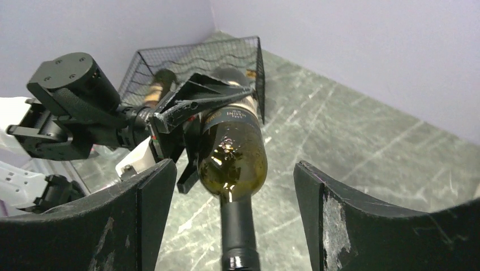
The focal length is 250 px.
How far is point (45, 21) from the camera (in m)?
0.612
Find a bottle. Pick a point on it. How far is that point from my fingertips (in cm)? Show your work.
Where the fingertips would meet: pixel (234, 165), depth ≈ 14.9 cm
Bottle: pixel (232, 156), depth ≈ 23.6 cm
Ahead = object depth − fingertip depth = 23.6 − 14.9 = 8.7 cm
Right of the fingertips ≈ -0.6 cm
Down from the fingertips ≈ 0.3 cm
Distance = √(ahead² + right² + down²) = √(8.7² + (-0.6)² + 0.3²) = 8.7 cm
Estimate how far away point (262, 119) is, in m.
0.695
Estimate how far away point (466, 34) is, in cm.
44.6
